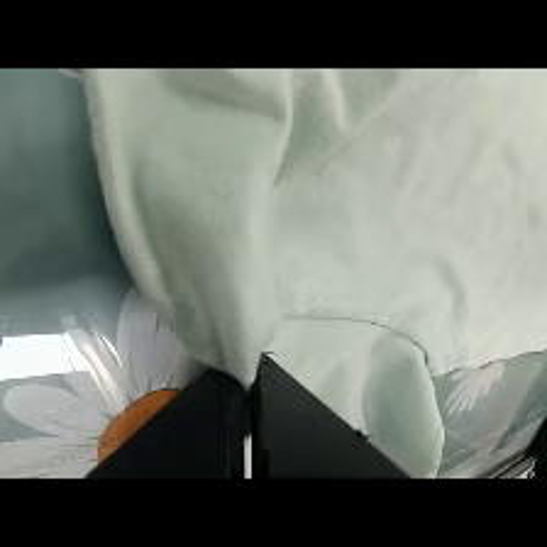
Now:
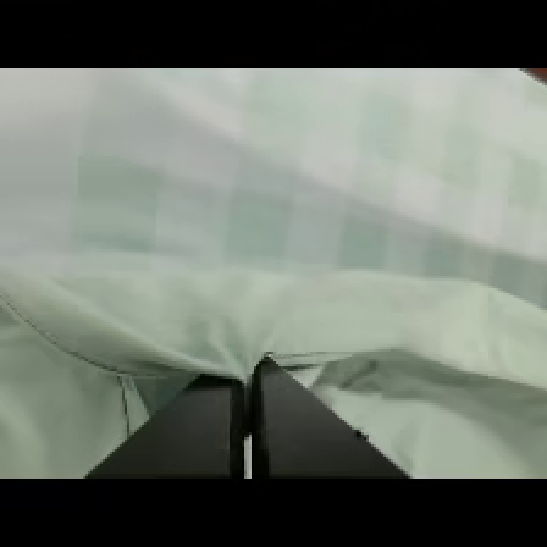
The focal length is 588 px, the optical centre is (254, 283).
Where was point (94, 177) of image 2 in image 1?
out of view
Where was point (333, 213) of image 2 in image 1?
out of view
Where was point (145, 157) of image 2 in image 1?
out of view
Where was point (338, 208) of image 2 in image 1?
out of view
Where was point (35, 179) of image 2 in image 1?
out of view
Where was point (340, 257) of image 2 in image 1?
out of view
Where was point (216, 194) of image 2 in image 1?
out of view
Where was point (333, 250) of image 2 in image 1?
out of view
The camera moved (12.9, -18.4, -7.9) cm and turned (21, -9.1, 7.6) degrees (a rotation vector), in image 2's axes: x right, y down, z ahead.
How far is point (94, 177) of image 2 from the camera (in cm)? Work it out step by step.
Match in image 1: out of view, so can't triangulate
Depth by eye ≈ 24.1 cm
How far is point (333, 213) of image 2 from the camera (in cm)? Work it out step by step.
Match in image 1: out of view, so can't triangulate
Depth by eye ≈ 31.8 cm
